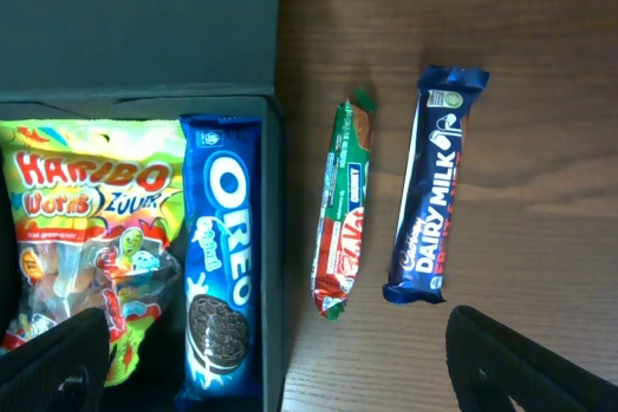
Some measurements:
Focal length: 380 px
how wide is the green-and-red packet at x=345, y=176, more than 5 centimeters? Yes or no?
No.

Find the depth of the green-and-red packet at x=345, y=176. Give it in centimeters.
22.7 centimeters.

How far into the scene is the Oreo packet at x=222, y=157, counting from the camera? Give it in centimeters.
22.5 centimeters.

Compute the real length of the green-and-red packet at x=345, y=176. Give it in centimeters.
13.8 centimeters.

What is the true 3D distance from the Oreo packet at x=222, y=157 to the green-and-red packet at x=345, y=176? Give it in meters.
0.073 meters.

